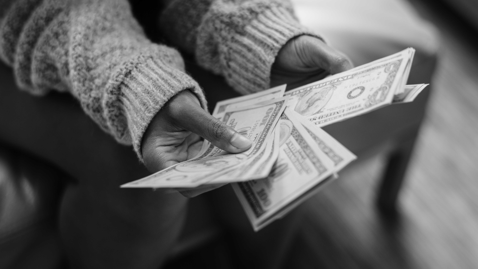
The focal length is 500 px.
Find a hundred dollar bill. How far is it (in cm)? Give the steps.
Pixel: (218, 157)
Endpoints: (121, 186), (286, 103)
Apparent span = sqrt((286 - 121)**2 + (186 - 103)**2) = 185 px
Physical span ~ 13.8 cm
Depth = focal length * physical span / apparent span = 500 * 13.8 / 185 = 37.3 cm
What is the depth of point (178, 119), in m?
0.382
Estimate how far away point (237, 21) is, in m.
0.451
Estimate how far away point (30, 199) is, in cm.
48.6
